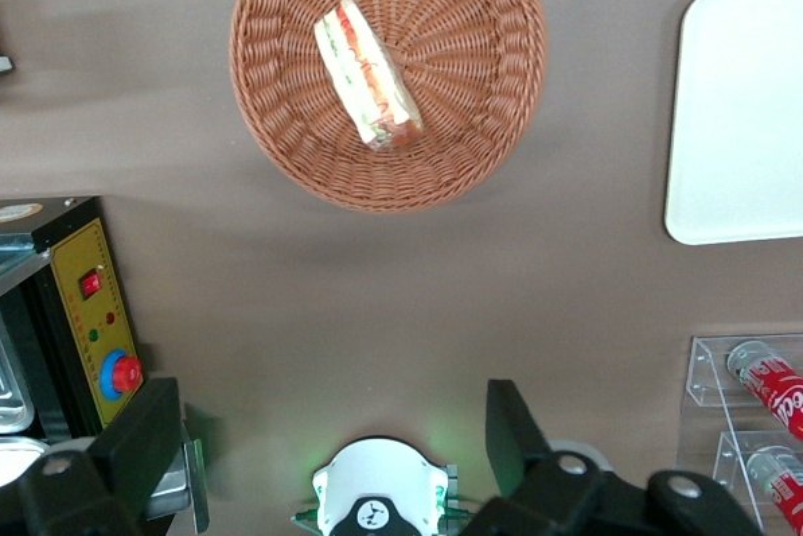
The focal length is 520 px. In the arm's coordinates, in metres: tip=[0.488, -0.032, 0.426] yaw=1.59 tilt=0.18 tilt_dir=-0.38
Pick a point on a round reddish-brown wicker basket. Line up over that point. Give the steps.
Round reddish-brown wicker basket: at (280, 132)
Going straight down, the gripper lands at: (390, 140)
Error right in the picture ≈ -0.110 m
Error up in the picture ≈ 0.014 m
Picture right, in the arm's axes = (cos(yaw), sin(yaw)) = (cos(1.59), sin(1.59)) = (-0.019, 1.000)
Picture up, in the arm's axes = (-sin(yaw), cos(yaw)) = (-1.000, -0.019)
Move = error right × picture right + error up × picture up = -0.110 × (-0.019, 1.000) + 0.014 × (-1.000, -0.019) = (-0.012, -0.110) m
Target = tip + move = (0.488, -0.032) + (-0.012, -0.110) = (0.476, -0.142) m
Length of the move = √((-0.012)² + (-0.110)²) = 0.111 m
Lined up before the move (within 0.02 m)? 0.111 ≥ 0.02, so no
